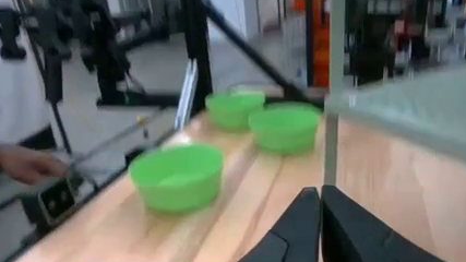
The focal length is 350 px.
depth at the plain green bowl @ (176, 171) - 0.51 meters
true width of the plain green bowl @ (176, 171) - 0.10 meters
